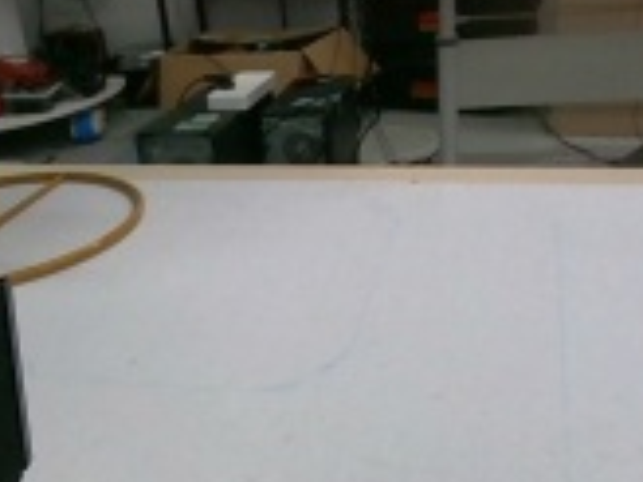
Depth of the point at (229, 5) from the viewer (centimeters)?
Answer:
around 335.0 centimetres
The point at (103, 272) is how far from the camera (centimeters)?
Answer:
around 37.5 centimetres
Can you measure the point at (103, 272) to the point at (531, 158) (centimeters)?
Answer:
around 218.1 centimetres
